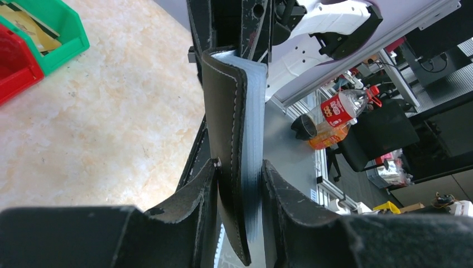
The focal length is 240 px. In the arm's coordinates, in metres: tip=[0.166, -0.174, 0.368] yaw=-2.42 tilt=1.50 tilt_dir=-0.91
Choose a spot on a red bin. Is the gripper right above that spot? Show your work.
Red bin: pixel (22, 73)
Spot straight below the gripper: (100, 247)
Offset right in the picture: about -0.196 m
Offset up in the picture: about 0.221 m
Picture right, in the arm's axes = (cos(yaw), sin(yaw)) = (cos(-2.42), sin(-2.42)) = (-0.751, -0.661)
Picture up, in the arm's axes = (-sin(yaw), cos(yaw)) = (0.661, -0.751)
Move = offset right * picture right + offset up * picture up = -0.196 * (-0.751, -0.661) + 0.221 * (0.661, -0.751) = (0.293, -0.036) m
Target = tip + move = (0.166, -0.174) + (0.293, -0.036) = (0.459, -0.210) m
Distance to move = sqrt(0.293^2 + (-0.036)^2) = 0.295 m
Lined up (within 0.02 m)? 0.295 >= 0.02, so no
